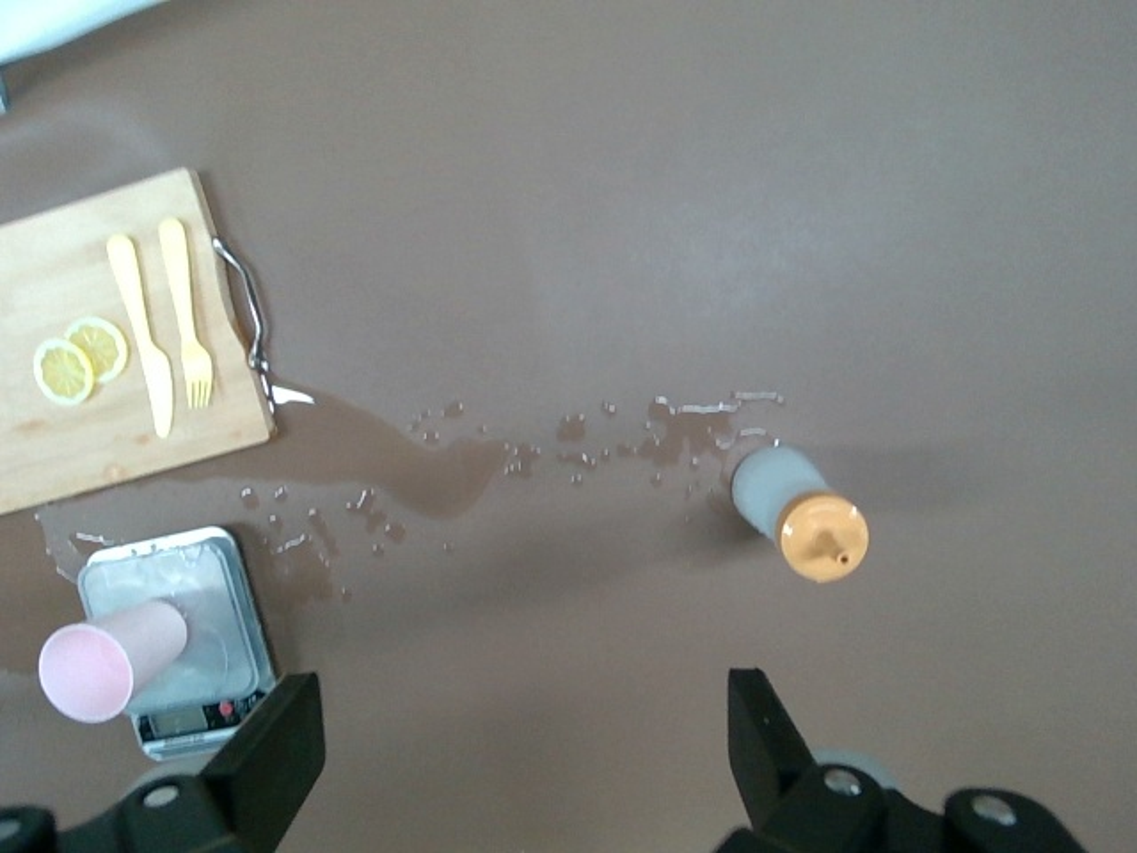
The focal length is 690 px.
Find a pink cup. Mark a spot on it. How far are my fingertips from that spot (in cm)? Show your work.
Where the fingertips would meet: at (527, 679), depth ≈ 16.4 cm
Pink cup: at (96, 661), depth ≈ 51.4 cm
Ahead = object depth - fingertip depth = 51.4 - 16.4 = 35.0 cm
Right of the fingertips ≈ -34.8 cm
Down from the fingertips ≈ 11.6 cm
Total distance = √(ahead² + right² + down²) = √(35.0² + (-34.8)² + 11.6²) = 50.7 cm
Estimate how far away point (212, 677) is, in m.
0.603
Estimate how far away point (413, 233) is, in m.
0.578
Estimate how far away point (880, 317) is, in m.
0.553
